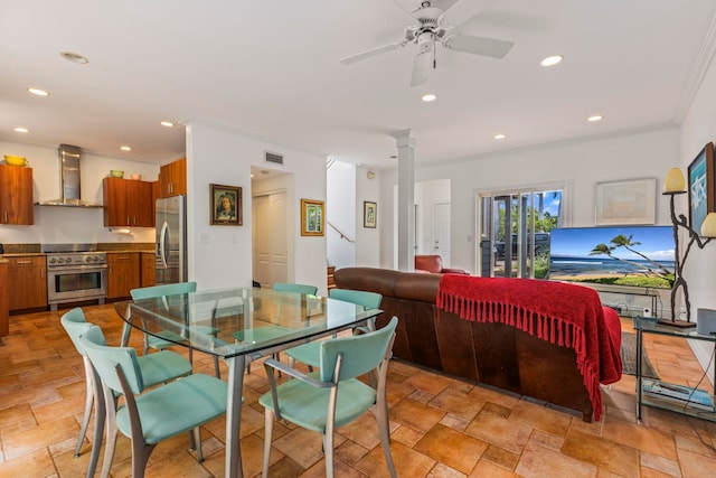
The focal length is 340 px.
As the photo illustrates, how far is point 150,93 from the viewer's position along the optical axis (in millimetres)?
3314

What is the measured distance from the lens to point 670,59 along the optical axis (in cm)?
276

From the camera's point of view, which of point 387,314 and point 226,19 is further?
point 387,314

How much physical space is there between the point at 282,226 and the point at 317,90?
2757mm

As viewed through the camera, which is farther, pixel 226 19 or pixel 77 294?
pixel 77 294

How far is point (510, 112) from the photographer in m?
3.93

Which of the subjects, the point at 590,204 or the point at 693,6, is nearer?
the point at 693,6

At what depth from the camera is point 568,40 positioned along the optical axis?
247 centimetres

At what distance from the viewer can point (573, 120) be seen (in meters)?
4.21

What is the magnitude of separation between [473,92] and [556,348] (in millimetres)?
2530

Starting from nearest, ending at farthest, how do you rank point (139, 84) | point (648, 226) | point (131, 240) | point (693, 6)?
point (693, 6)
point (139, 84)
point (648, 226)
point (131, 240)

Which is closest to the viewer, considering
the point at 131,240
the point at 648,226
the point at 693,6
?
the point at 693,6

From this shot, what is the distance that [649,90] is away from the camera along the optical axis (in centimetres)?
334

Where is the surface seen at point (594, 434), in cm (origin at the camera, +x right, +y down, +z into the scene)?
(138, 114, 196)

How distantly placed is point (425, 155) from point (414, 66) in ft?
12.6

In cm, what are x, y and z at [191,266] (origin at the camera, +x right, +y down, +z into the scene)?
(-205, 34, 412)

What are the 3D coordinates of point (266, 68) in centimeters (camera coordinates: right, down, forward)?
(-78, -145, 286)

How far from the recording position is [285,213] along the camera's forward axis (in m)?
5.52

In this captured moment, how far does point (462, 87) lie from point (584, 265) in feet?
10.5

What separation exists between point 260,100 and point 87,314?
4026 millimetres

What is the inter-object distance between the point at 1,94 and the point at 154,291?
9.28 feet

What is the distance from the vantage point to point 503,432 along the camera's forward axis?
6.49 ft

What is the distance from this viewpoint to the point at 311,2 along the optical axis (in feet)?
6.74
